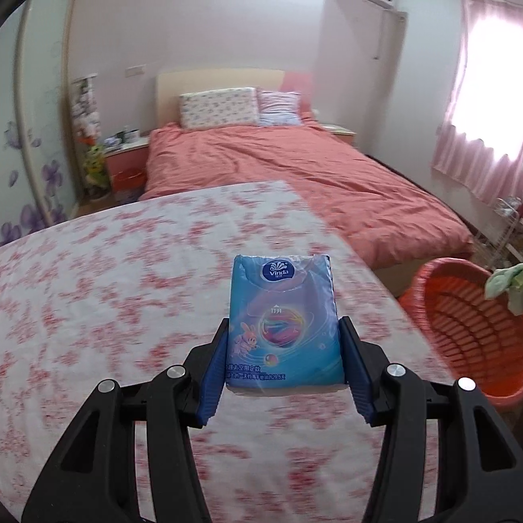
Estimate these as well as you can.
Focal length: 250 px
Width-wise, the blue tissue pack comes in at five centimetres.
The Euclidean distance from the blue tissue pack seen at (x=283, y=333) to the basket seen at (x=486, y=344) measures fifty centimetres.
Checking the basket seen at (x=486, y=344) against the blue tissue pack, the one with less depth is the blue tissue pack.
